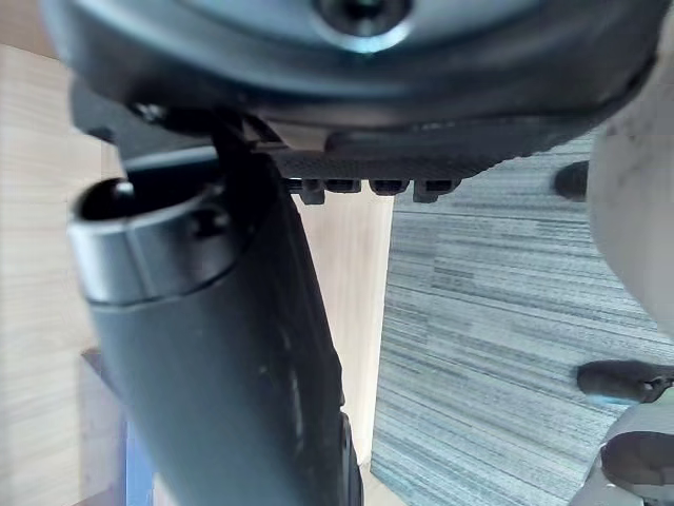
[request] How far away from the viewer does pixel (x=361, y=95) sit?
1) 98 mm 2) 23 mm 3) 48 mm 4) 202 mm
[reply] 3
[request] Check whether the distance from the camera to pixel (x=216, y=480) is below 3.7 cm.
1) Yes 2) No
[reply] 2
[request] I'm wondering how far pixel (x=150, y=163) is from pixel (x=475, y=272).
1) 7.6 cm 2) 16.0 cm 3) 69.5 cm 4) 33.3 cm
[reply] 3
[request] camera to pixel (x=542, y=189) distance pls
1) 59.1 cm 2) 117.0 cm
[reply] 1
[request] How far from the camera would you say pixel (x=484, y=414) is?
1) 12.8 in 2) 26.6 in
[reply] 2
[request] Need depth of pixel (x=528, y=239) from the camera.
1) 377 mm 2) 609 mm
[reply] 2
